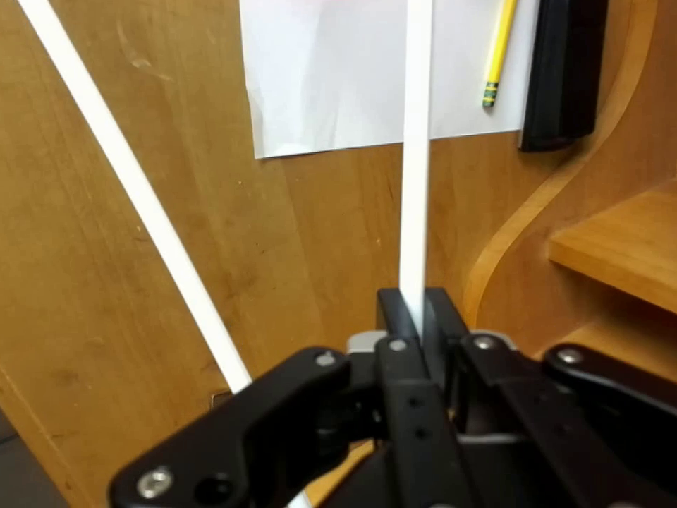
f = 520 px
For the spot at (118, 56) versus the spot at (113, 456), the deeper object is the spot at (113, 456).
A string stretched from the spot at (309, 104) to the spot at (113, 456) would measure 23.8 centimeters.
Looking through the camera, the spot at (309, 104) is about 28.6 centimeters away.
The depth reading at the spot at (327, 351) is 12.1 centimeters.
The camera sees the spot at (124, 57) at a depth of 23.7 centimeters.
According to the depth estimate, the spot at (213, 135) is 26.9 centimeters from the camera.
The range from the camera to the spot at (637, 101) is 38.3 centimeters.
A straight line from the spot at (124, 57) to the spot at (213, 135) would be 5.5 centimeters long.
